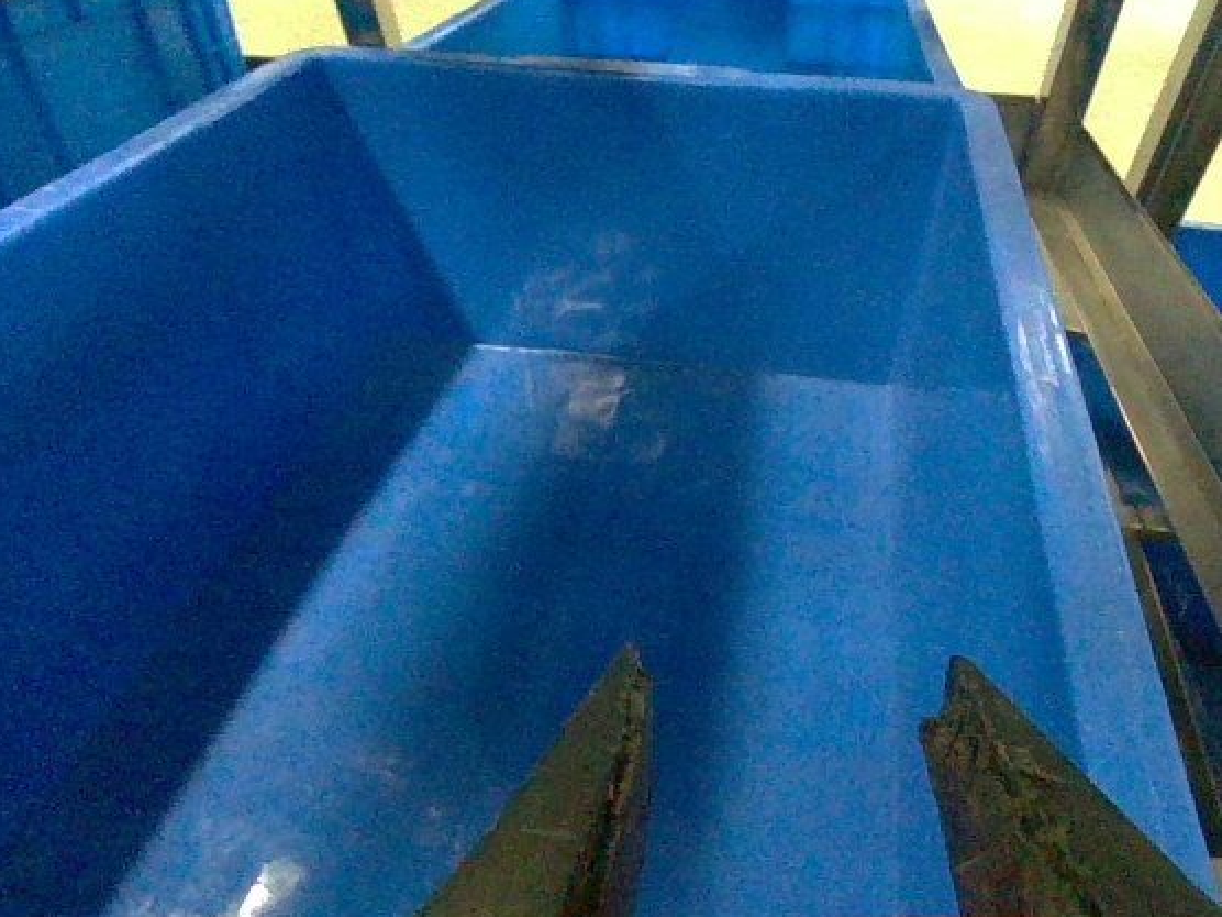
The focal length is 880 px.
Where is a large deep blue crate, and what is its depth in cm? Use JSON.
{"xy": [754, 18], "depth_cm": 78.8}
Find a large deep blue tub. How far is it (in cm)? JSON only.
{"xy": [423, 381], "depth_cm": 52.0}
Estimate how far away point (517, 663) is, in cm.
37.4
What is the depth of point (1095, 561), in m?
0.186
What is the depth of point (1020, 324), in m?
0.260
